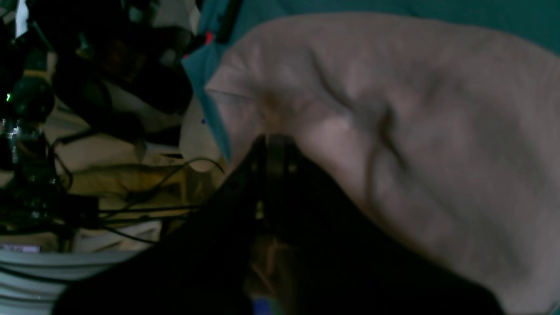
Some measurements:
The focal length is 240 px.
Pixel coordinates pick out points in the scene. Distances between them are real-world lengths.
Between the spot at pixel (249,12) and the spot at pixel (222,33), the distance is five centimetres.
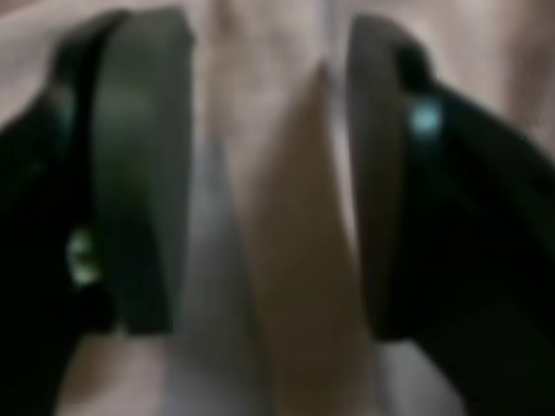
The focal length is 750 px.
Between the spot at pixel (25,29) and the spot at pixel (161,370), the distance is seven centimetres.
